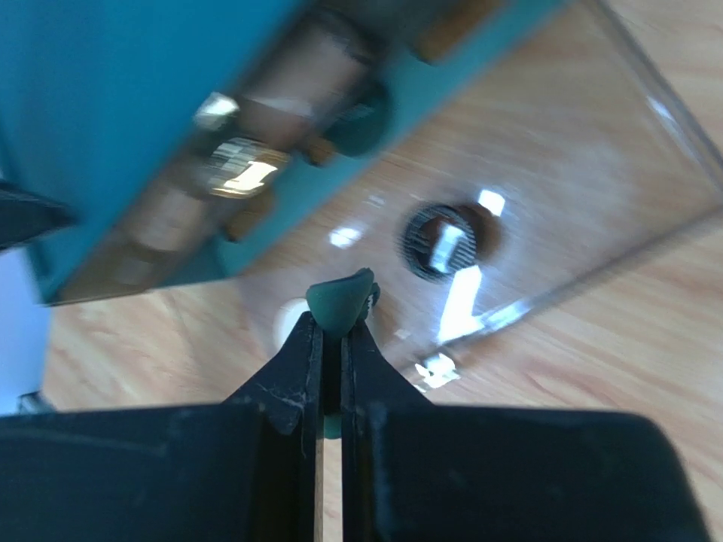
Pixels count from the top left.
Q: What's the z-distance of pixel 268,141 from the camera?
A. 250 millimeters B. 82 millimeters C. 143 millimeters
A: A. 250 millimeters
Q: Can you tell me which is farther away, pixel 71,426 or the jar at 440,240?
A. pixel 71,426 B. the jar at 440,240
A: B. the jar at 440,240
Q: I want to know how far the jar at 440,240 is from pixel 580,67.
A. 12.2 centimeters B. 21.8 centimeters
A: A. 12.2 centimeters
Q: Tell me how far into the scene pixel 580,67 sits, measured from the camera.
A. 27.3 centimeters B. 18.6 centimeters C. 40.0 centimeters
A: A. 27.3 centimeters
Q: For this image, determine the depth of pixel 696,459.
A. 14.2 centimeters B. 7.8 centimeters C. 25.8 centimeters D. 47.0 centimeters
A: C. 25.8 centimeters
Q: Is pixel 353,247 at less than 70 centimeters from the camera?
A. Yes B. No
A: A. Yes
